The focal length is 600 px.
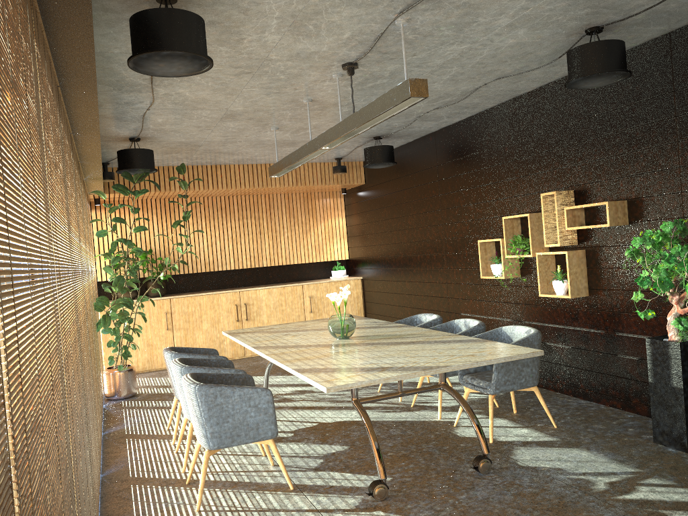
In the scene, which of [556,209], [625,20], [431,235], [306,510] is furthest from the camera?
[431,235]

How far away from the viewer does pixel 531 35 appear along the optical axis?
16.3 feet

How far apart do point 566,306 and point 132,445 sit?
16.1 ft

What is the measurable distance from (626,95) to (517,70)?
3.44ft

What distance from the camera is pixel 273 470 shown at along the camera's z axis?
16.8 feet

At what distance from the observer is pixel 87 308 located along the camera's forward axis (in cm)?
550

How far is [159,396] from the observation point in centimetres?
840

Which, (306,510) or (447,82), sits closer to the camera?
(306,510)

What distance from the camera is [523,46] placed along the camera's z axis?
5232mm

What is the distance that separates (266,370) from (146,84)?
3690 millimetres

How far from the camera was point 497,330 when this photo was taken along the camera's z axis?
239 inches

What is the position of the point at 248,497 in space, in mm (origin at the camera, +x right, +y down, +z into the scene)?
(-737, 1843, 4585)

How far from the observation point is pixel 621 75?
189 inches

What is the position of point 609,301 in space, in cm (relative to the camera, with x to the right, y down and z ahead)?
(269, 44, 603)

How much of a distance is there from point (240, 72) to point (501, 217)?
3.85 metres

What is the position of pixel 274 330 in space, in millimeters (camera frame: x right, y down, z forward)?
(-852, 885, 7303)

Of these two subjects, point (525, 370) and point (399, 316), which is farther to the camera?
point (399, 316)

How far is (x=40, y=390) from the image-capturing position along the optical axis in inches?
69.9

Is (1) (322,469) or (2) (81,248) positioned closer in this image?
(1) (322,469)

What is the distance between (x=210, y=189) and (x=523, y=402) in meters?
6.33

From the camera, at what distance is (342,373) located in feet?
14.4

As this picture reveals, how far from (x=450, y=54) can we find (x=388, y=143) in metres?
4.33

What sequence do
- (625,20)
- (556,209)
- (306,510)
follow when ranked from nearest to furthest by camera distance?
(306,510) → (625,20) → (556,209)
